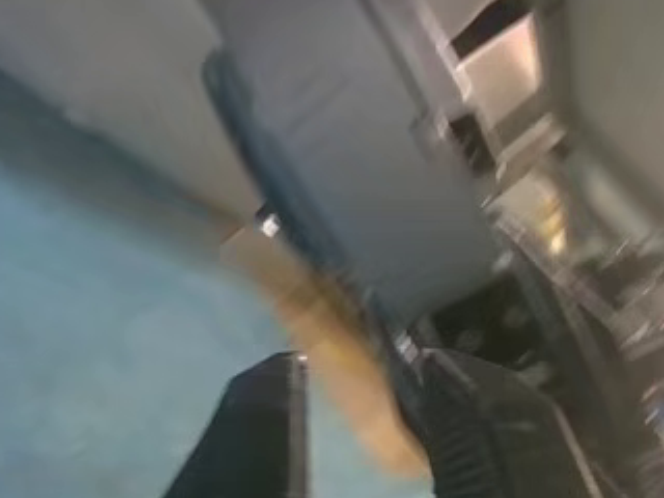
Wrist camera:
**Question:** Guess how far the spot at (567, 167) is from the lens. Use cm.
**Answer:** 84.3 cm

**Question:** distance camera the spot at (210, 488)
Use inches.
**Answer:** 2.8 in

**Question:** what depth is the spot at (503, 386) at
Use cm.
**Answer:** 8.4 cm

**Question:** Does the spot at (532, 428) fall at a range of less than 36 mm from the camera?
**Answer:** no

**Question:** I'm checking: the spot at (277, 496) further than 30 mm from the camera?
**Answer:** yes

